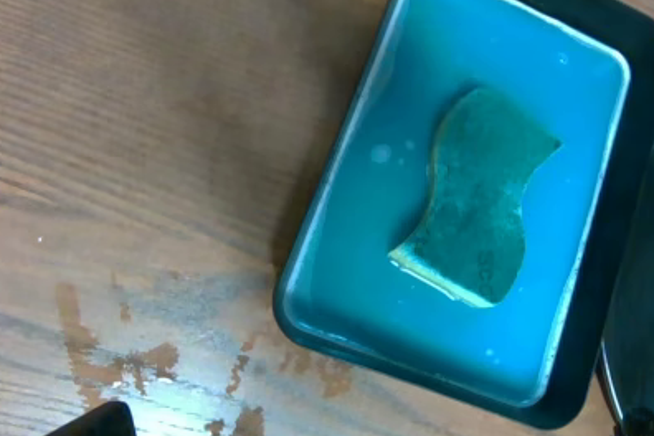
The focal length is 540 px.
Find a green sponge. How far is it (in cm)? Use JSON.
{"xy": [461, 251], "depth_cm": 30.7}
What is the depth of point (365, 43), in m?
0.338
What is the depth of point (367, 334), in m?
0.312
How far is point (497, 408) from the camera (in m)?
0.310
